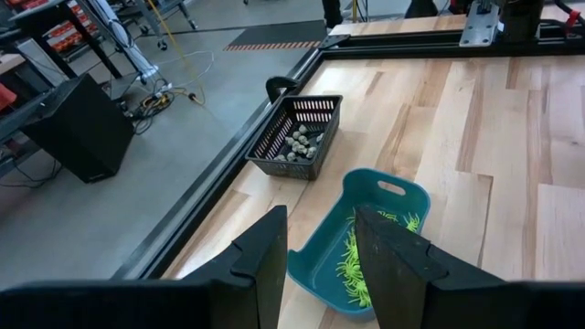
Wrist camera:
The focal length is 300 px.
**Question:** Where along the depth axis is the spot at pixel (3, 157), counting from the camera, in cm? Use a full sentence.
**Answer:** The z-distance from the camera to the spot at pixel (3, 157) is 229 cm.

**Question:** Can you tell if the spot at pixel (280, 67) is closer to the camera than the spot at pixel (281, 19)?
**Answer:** Yes.

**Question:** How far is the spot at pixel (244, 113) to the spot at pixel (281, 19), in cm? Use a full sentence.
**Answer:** The spot at pixel (244, 113) and the spot at pixel (281, 19) are 172 cm apart.

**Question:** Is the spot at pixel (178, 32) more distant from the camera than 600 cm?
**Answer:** No.

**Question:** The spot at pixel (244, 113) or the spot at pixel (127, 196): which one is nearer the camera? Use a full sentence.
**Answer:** In this photo, of the spot at pixel (244, 113) and the spot at pixel (127, 196), the one closer to the camera is the spot at pixel (127, 196).

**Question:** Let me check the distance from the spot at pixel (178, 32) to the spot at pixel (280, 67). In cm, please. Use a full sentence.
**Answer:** A straight line from the spot at pixel (178, 32) to the spot at pixel (280, 67) would be 242 cm long.

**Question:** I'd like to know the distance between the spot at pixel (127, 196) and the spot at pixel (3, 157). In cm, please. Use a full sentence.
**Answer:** A string stretched from the spot at pixel (127, 196) to the spot at pixel (3, 157) would measure 126 cm.

